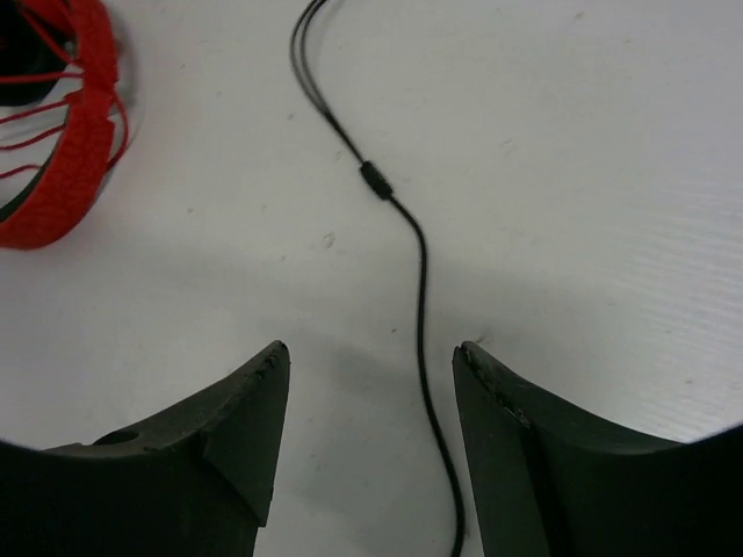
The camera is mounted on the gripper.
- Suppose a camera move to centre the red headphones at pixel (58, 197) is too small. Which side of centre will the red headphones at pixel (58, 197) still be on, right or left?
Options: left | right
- left
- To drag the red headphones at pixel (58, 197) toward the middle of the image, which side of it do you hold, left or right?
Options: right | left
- right
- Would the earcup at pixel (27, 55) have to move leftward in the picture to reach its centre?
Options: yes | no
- no
